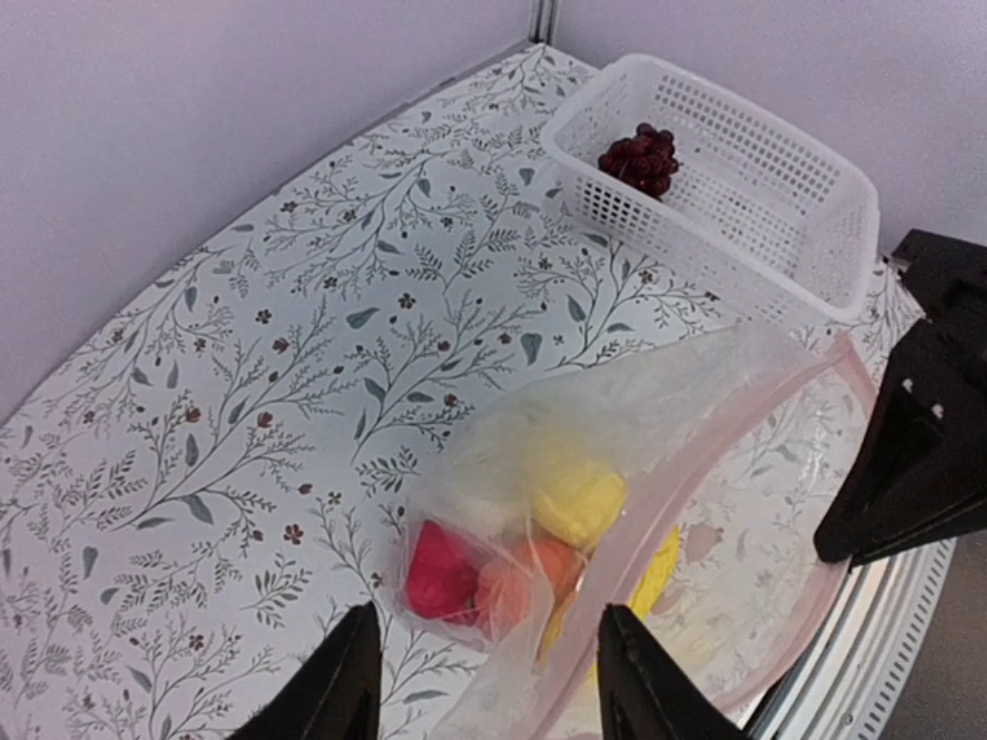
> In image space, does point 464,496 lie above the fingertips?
yes
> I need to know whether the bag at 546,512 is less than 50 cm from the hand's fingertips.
yes
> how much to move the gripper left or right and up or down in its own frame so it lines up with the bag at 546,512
right: 3.5 cm; down: 13.1 cm
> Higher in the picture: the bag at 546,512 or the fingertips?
the bag at 546,512
